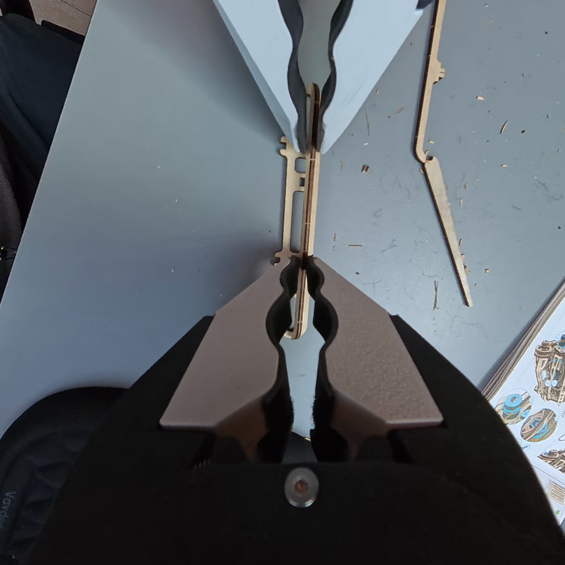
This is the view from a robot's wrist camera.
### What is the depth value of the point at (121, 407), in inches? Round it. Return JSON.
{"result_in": 3}

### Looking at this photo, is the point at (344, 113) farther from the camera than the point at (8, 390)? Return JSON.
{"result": false}

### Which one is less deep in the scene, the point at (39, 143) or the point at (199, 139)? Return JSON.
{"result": "point at (199, 139)"}

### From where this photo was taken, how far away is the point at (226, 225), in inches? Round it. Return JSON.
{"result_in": 6}

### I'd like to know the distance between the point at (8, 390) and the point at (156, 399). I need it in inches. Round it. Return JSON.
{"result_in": 5}

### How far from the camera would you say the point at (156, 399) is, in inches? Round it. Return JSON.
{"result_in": 3}

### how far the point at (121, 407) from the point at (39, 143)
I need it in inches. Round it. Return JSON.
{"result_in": 11}

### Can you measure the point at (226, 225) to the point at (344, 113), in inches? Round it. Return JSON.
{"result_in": 3}

